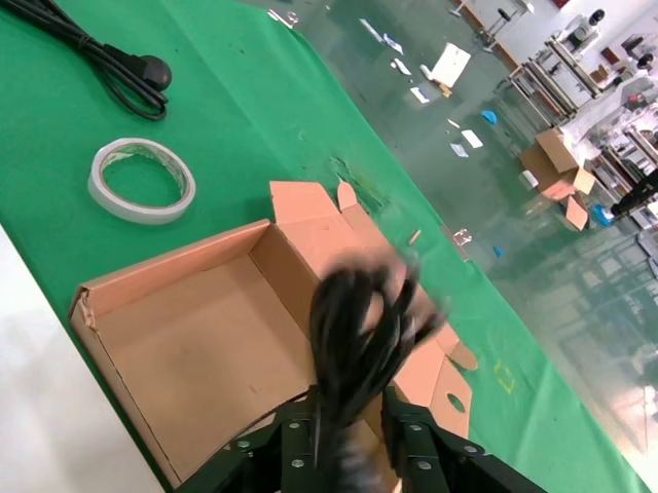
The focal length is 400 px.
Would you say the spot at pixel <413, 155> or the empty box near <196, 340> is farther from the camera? the spot at pixel <413, 155>
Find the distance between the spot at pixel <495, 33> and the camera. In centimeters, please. 552.4 cm
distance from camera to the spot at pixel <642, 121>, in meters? 4.582 m
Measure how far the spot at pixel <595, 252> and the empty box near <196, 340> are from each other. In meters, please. 4.534 m
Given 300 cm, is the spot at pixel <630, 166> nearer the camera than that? no
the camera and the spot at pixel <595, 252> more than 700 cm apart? no
